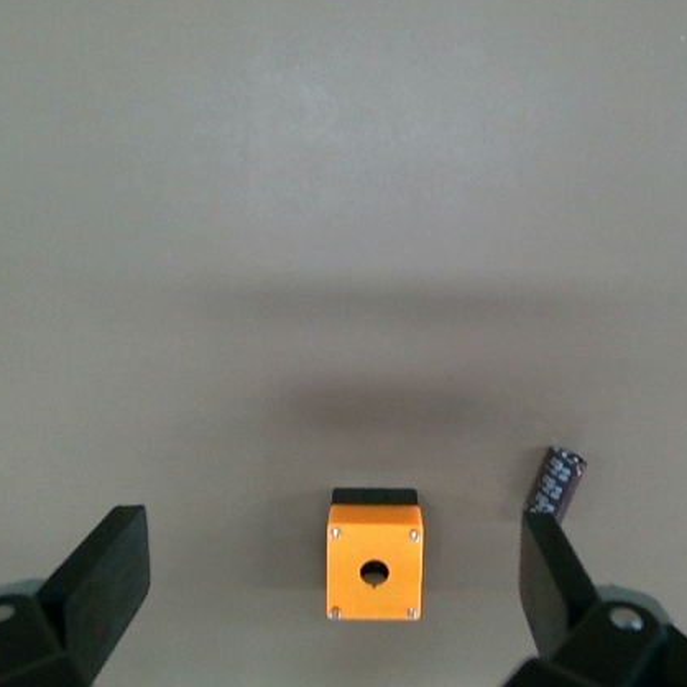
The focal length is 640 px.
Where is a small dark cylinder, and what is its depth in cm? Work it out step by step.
Pixel: (561, 480)
Endpoints: (536, 475), (574, 490)
Size in pixels = √((574 - 536)² + (490 - 475)²) = 41 px
Actual size ≈ 3.2 cm
Distance = focal length · actual size / size in pixels = 640 · 3.2 / 41 = 50.0 cm
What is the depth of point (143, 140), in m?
0.485
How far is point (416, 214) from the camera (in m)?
0.497
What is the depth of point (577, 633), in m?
0.105
